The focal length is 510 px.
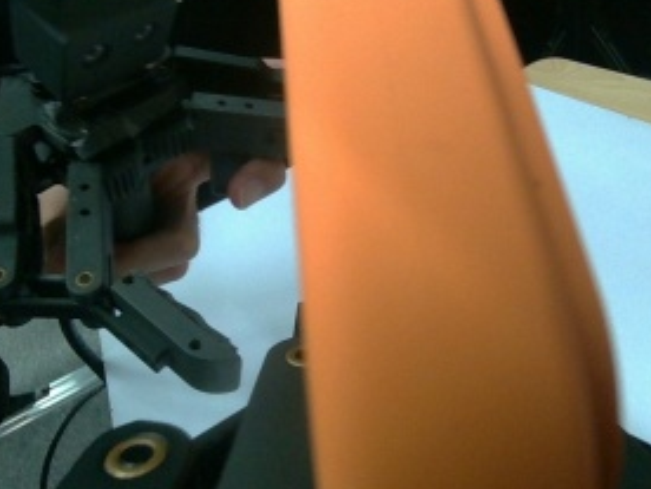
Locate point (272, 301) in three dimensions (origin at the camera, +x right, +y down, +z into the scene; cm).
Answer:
(-4.2, 4.5, 40.7)

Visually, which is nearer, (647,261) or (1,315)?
(1,315)

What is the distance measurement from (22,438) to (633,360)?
148.5 centimetres

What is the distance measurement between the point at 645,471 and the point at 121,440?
0.214 ft

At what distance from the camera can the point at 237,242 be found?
19.08 inches

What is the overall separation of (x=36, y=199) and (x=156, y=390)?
0.242m

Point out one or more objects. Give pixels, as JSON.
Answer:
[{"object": "case", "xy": [435, 258]}]

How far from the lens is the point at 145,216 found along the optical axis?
8.34 inches

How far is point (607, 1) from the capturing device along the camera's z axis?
1355 millimetres

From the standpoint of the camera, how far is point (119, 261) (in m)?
0.210

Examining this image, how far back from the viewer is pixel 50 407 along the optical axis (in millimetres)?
1384

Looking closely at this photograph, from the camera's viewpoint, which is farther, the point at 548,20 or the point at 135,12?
the point at 548,20

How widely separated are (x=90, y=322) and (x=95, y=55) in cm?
7.9

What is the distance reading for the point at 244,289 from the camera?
0.430m

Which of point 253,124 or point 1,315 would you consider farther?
point 253,124

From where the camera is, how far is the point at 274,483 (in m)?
0.060

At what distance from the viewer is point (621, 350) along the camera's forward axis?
11.42 inches

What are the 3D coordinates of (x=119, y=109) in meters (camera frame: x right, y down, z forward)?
(-0.067, -0.044, 0.168)
